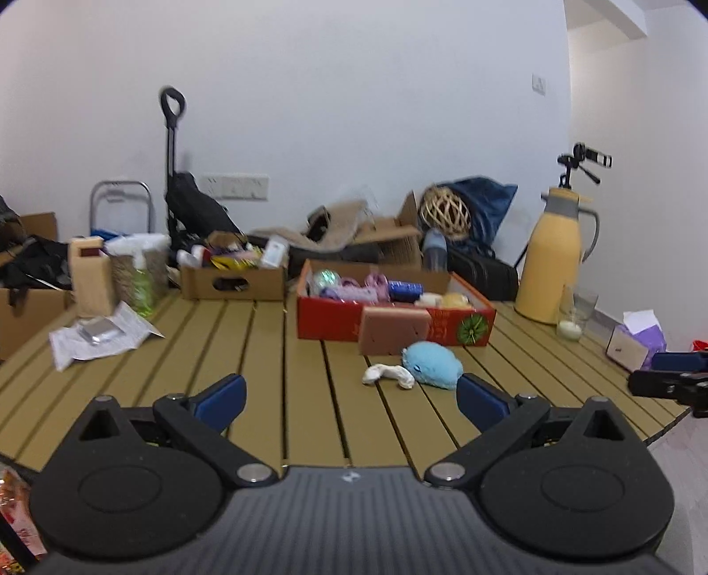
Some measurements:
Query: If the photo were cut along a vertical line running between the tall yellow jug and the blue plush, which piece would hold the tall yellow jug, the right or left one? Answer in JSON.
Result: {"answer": "right"}
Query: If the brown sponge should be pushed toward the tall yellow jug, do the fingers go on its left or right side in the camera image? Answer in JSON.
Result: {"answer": "left"}
